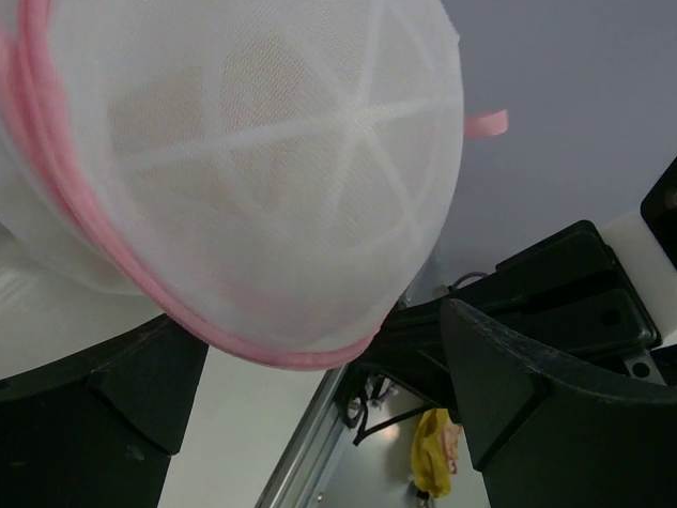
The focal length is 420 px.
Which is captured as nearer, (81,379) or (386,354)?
(81,379)

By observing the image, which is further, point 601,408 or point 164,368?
point 164,368

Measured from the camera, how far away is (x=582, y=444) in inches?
2.49

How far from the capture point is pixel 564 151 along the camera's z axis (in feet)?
1.887

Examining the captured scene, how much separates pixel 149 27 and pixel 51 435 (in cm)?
8.5

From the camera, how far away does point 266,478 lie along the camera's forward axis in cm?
35.8

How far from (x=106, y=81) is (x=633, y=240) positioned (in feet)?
0.681

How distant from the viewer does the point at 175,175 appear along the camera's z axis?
9.7 cm

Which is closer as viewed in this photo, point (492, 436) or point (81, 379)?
point (81, 379)

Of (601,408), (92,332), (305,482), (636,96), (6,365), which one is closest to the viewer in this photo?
(601,408)

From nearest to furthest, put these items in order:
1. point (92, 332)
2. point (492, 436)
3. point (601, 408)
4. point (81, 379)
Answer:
point (601, 408) < point (81, 379) < point (492, 436) < point (92, 332)

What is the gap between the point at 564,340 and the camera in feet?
0.560

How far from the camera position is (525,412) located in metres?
0.082

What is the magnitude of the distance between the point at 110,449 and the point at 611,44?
0.605m

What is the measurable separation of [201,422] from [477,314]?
0.753 ft

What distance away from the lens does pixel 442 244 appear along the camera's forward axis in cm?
76.5

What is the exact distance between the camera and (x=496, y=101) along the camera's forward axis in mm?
569

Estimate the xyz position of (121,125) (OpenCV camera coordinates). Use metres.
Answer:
(-0.049, -0.029, 0.095)

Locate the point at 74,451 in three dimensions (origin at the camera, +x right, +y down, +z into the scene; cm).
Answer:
(-4.7, 3.6, 7.4)

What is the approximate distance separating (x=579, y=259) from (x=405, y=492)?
751 millimetres

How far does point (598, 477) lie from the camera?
62mm

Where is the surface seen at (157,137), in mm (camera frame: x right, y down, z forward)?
(-41, -26, 95)

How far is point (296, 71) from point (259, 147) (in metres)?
0.020
